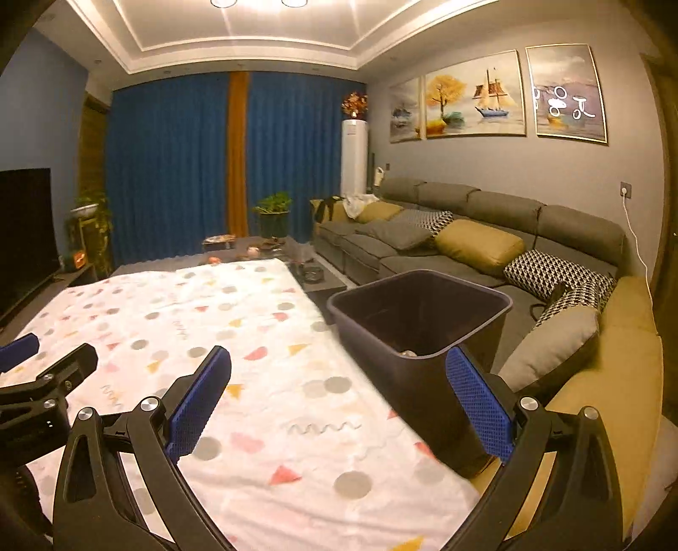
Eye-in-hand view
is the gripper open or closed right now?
the gripper is open, with its two fingers spread wide apart.

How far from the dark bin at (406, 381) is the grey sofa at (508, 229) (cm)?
176 cm

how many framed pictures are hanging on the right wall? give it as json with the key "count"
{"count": 3}

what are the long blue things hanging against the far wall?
they're floor-length curtains.

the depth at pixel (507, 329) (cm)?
84 cm

